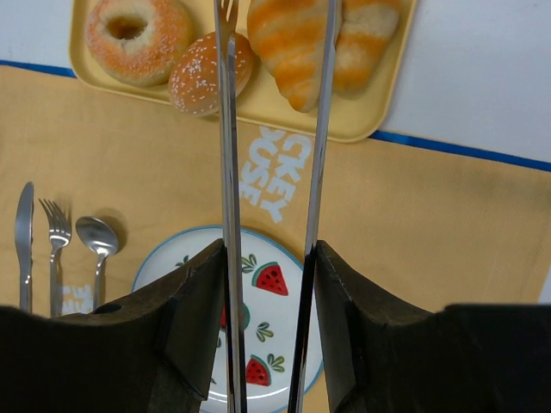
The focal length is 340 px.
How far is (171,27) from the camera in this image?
0.282m

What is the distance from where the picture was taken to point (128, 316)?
0.067 metres

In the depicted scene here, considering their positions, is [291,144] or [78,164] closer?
[291,144]

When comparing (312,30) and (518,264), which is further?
(518,264)

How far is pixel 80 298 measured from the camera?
37.9 centimetres

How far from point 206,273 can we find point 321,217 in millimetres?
218

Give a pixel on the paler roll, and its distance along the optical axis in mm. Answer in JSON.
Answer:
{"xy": [366, 43], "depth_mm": 260}

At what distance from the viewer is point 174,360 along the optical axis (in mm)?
77

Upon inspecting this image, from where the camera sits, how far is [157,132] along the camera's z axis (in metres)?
0.332

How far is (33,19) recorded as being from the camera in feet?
1.107

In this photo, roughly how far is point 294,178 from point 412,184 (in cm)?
10.6

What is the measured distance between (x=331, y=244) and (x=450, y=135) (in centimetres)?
14.2

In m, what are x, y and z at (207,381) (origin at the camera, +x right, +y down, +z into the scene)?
(-0.025, 0.059, 0.111)

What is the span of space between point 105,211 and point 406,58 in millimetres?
328

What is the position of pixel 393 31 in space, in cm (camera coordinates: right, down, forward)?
(8.9, -13.8, 26.8)

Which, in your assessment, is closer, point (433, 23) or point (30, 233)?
point (433, 23)

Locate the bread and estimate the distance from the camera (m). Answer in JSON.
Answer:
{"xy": [280, 47], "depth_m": 0.249}

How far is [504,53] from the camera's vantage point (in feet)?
0.894

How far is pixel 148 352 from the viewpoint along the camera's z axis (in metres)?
0.063

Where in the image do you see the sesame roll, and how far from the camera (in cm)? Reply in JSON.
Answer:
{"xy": [202, 77], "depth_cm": 26.7}
